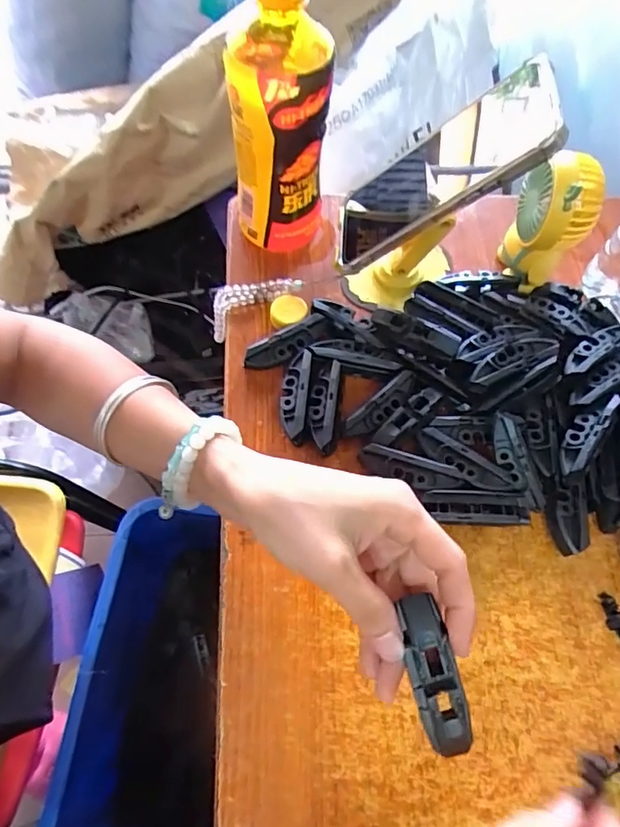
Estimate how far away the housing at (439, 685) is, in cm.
23.4
